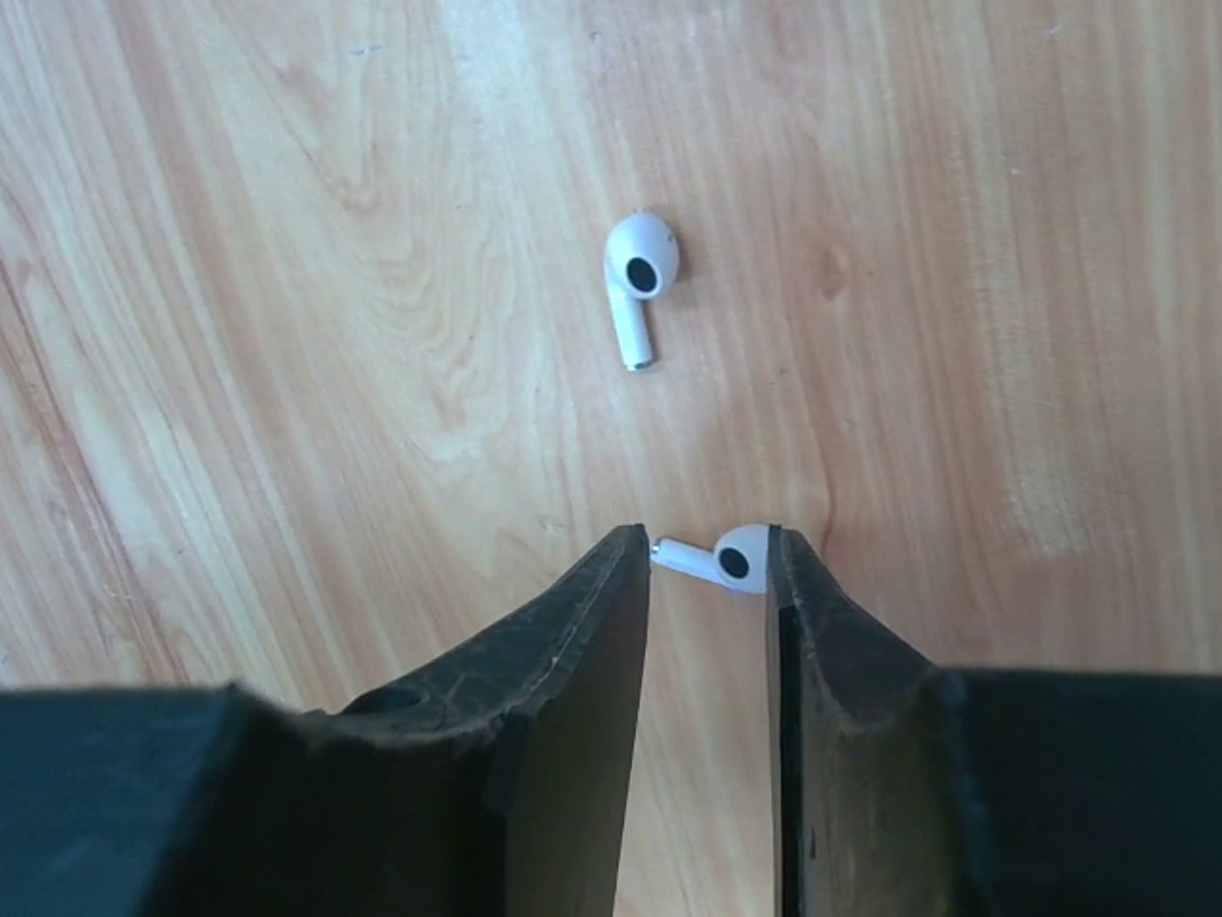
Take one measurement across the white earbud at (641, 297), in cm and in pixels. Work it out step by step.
Real size ≈ 3.1 cm
Opposite edges: (641, 213), (641, 367)
Apparent size = 367 - 213 = 154 px
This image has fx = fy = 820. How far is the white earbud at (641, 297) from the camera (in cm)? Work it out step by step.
Depth = focal length · real size / apparent size = 820 · 3.1 / 154 = 16.5 cm
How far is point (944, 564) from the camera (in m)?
0.18
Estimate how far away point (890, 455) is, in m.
0.17
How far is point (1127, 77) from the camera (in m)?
0.15
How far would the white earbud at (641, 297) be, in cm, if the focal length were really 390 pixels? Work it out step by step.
Depth = focal length · real size / apparent size = 390 · 3.1 / 154 = 7.9 cm
